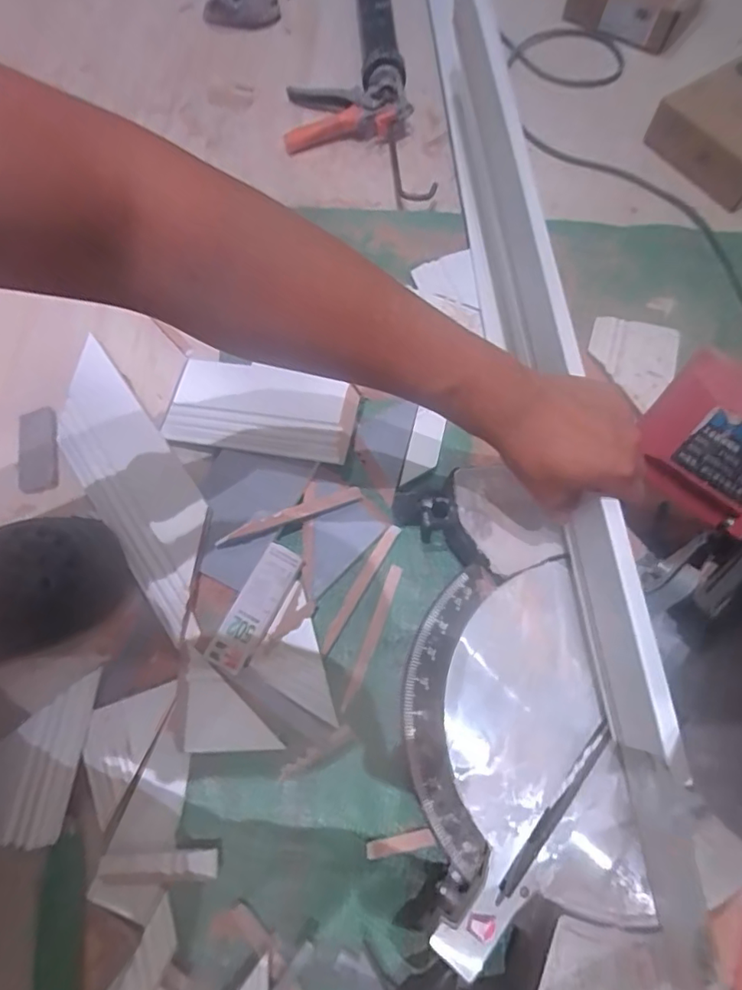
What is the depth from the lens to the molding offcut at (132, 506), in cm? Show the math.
Edges: (87, 337), (177, 642)
Physical size parallel to the image plane ≈ 33.4 cm
Size in the image = √((177 − 87)² + (642 − 337)²) = 318 px
Focal length ≈ 520 px
Depth = focal length × physical size ÷ size in the image = 520 × 33.4 ÷ 318 = 54.6 cm
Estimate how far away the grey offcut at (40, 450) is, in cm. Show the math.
Edges: (35, 410), (39, 493)
Physical size parallel to the image plane ≈ 9.4 cm
Size in the image = √((39 − 35)² + (493 − 410)²) = 83 px
Depth = focal length × physical size ÷ size in the image = 520 × 9.4 ÷ 83 = 58.9 cm
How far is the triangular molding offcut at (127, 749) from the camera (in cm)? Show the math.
Edges: (176, 680), (98, 824)
Physical size parallel to the image plane ≈ 14.7 cm
Size in the image = √((176 − 98)² + (824 − 680)²) = 164 px
Depth = focal length × physical size ÷ size in the image = 520 × 14.7 ÷ 164 = 46.6 cm
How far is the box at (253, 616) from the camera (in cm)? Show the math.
Edges: (290, 550), (220, 667)
Physical size parallel to the image plane ≈ 13.2 cm
Size in the image = √((290 − 220)² + (667 − 550)²) = 136 px
Depth = focal length × physical size ÷ size in the image = 520 × 13.2 ÷ 136 = 50.5 cm
